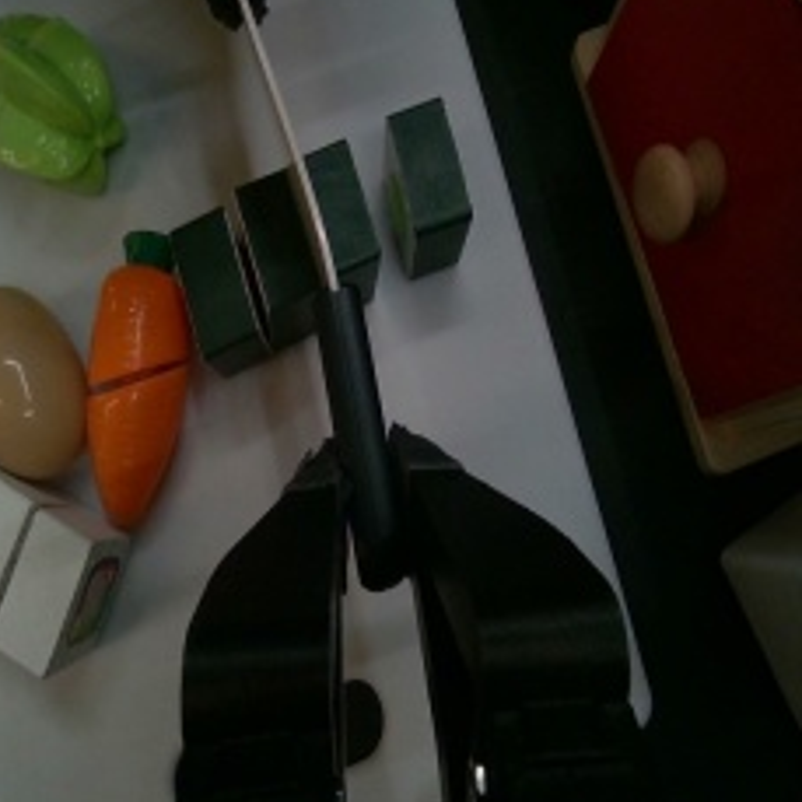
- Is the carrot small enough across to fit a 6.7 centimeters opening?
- yes
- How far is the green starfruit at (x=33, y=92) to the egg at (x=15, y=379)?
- 8.3 centimeters
